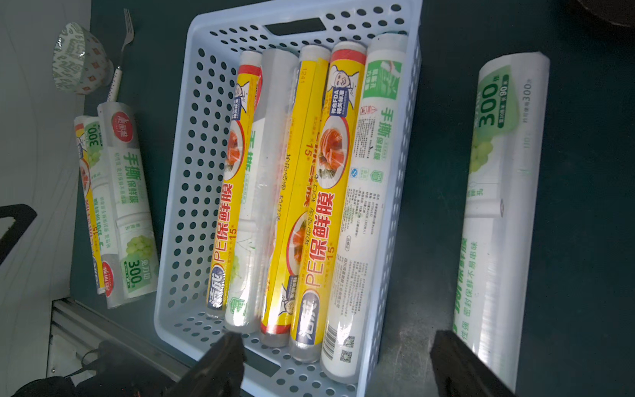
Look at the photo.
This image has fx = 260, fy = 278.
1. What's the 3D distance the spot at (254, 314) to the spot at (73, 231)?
56.2 centimeters
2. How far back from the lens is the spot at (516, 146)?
18.8 centimeters
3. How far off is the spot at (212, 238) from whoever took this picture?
35.5 centimeters
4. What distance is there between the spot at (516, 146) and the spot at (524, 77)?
4.9 centimeters
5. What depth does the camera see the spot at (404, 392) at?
25.4 centimeters
